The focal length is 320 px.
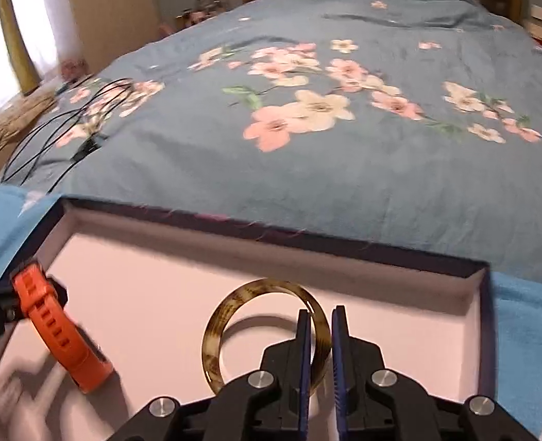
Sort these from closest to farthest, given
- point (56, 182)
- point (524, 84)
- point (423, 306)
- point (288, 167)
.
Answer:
point (423, 306) < point (288, 167) < point (56, 182) < point (524, 84)

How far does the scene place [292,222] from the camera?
1.098ft

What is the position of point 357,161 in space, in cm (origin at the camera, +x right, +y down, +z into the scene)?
(9.5, -6.6, 33.8)

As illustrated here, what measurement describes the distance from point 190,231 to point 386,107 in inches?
15.02

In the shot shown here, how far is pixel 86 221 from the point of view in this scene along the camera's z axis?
230mm

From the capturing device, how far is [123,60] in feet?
3.375

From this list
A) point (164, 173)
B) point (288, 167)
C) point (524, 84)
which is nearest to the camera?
point (288, 167)

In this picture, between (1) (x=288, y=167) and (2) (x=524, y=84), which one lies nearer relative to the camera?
(1) (x=288, y=167)

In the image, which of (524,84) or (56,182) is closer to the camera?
(56,182)

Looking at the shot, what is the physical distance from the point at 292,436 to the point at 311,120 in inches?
15.00

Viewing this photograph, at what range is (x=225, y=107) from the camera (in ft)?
1.409

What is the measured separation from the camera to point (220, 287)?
0.570 ft

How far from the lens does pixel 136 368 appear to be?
0.482 feet

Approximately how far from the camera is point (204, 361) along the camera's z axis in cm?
13.9

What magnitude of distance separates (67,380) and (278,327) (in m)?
0.138

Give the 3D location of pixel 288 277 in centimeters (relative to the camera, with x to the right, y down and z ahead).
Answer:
(0.9, 3.0, 16.8)

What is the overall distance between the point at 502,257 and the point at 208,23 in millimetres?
1403

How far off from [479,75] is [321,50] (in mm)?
388

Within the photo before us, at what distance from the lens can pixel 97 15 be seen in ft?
5.786

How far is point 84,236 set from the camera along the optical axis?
230 millimetres

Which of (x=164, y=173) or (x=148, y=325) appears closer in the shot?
(x=148, y=325)

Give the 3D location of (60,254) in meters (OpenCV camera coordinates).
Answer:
(-0.179, 0.024, 0.222)

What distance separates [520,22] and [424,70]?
1520mm
